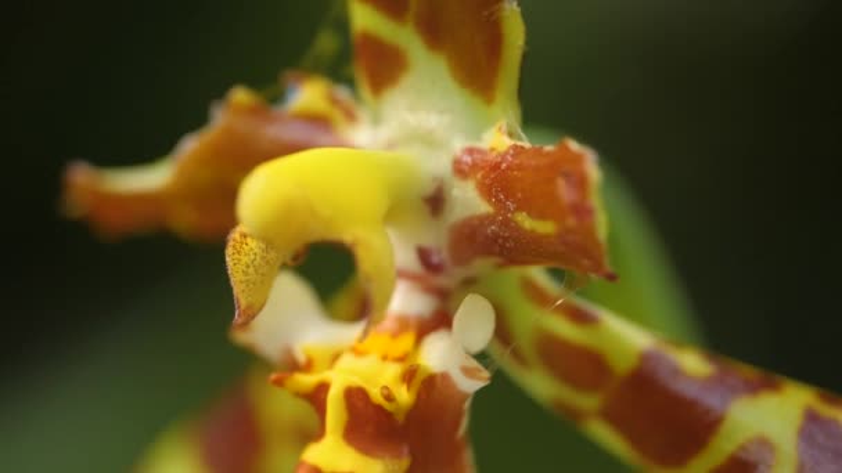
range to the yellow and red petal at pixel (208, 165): 7.6 centimetres.
